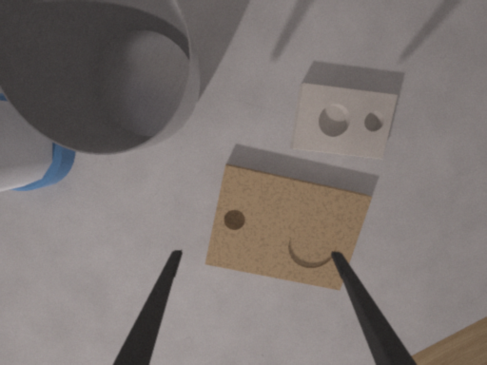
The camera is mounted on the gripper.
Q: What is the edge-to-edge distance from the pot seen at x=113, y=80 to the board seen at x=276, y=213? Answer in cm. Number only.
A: 5
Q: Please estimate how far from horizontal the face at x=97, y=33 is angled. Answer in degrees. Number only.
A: 73
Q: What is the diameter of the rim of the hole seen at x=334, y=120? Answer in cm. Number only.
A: 3
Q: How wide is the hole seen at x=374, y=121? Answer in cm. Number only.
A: 2
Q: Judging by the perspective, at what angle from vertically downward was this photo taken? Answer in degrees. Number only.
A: 11
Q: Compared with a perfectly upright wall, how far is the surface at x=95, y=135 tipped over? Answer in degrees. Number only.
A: 9
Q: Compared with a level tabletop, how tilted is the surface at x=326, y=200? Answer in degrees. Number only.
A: 0
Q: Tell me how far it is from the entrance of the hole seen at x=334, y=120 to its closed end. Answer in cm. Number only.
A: 1
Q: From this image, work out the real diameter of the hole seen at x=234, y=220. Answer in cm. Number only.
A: 2
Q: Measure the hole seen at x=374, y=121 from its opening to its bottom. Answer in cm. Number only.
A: 1
